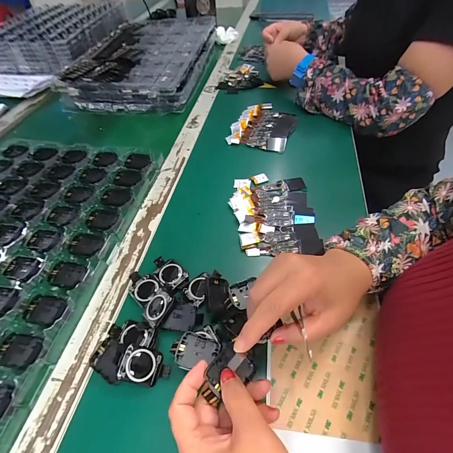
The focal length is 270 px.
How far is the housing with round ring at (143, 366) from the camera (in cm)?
26.9
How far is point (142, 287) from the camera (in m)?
0.321
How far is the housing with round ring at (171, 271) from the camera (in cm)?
34.3
